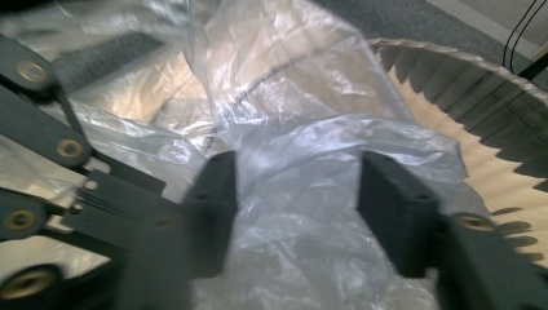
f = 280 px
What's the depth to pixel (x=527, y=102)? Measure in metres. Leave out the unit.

0.154

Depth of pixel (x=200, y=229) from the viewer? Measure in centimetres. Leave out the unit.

7.1

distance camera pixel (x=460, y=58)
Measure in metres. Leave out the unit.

0.163

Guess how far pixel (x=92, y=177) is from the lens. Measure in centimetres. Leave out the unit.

8.0

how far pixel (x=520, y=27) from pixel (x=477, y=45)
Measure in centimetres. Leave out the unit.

17.1

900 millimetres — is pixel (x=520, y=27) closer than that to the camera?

no

